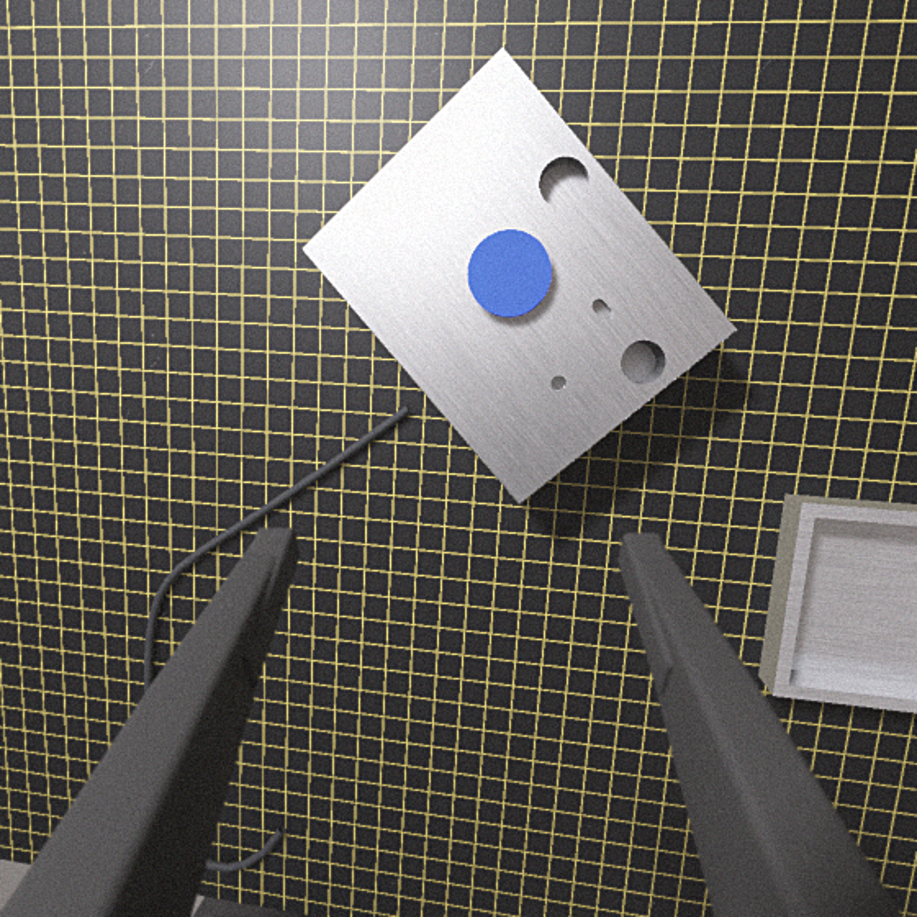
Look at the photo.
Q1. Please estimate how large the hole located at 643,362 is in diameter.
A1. approximately 0.8 inches

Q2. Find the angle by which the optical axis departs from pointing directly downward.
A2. approximately 12 degrees

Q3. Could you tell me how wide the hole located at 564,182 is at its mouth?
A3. approximately 0.9 inches

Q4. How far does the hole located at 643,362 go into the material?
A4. approximately 1.0 inches

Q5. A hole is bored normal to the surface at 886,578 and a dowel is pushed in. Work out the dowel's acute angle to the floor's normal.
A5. approximately 0 degrees

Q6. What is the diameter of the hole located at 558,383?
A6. approximately 0.3 inches

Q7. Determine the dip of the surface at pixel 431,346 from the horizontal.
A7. approximately 0 degrees

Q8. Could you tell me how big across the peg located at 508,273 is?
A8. approximately 1.5 inches

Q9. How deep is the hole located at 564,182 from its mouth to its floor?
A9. approximately 0.4 inches

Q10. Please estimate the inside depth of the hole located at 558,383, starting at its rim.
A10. approximately 0.3 inches

